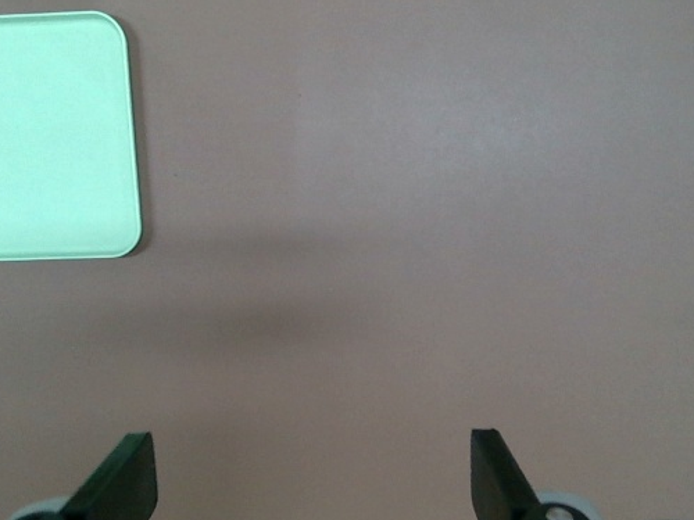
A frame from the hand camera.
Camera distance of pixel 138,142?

589 millimeters or so.

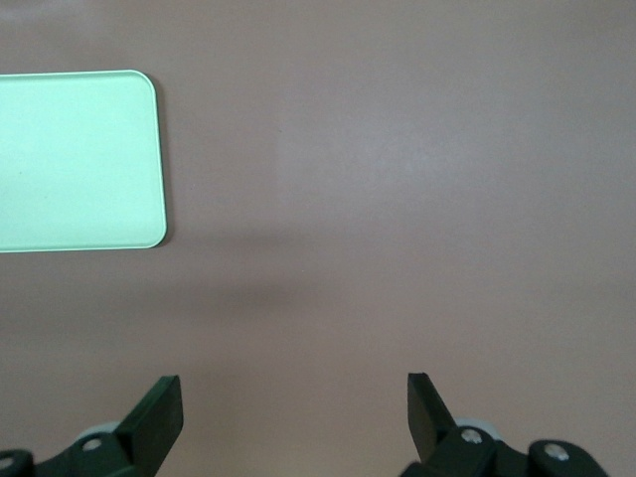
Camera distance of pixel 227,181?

589 millimeters or so.

